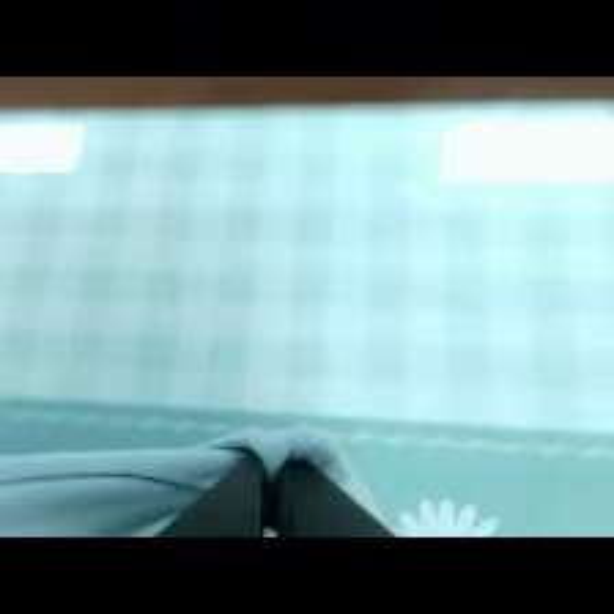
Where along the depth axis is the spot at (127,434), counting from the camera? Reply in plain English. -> The spot at (127,434) is at a depth of 25.4 inches.
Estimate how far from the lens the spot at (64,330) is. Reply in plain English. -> From the viewpoint of this photo, the spot at (64,330) is 27.1 inches away.
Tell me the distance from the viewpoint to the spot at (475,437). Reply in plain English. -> The spot at (475,437) lies at roughly 23.6 inches from the camera.
